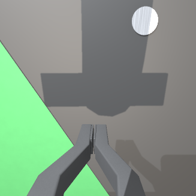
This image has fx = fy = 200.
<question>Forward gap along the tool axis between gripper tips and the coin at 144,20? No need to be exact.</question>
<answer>about 8 cm</answer>
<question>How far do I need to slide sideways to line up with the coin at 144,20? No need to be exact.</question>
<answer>4 cm to the right</answer>
